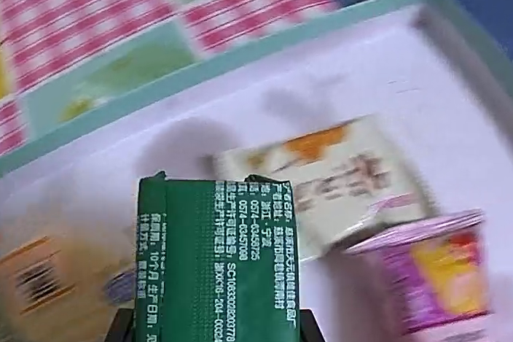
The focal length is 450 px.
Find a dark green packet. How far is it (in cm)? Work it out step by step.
Pixel: (215, 339)
Edge pixels: (134, 316), (298, 321)
Apparent size = sqrt((298 - 134)^2 + (321 - 316)^2) = 164 px
Real size: about 3.9 cm
Distance from the camera = focal length * real size / apparent size = 450 * 3.9 / 164 = 10.7 cm
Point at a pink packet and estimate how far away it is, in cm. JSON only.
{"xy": [429, 263], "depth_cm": 15.7}
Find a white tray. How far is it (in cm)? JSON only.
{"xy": [409, 59], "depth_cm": 23.6}
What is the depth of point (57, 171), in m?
0.246
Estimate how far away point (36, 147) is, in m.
0.230
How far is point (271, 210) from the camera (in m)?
0.110
